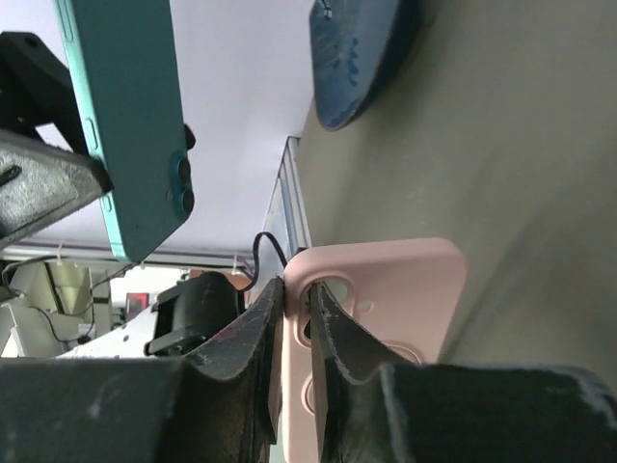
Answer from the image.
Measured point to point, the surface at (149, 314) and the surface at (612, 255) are 14.3 inches apart.
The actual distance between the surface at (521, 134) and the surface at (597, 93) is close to 1.3 inches.
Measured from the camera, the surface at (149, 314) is 14.6 inches away.
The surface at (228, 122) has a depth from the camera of 22.0 inches.
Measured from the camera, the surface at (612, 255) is 4.7 inches away.
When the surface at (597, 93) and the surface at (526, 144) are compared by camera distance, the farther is the surface at (526, 144).
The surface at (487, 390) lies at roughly 1.3 inches from the camera.
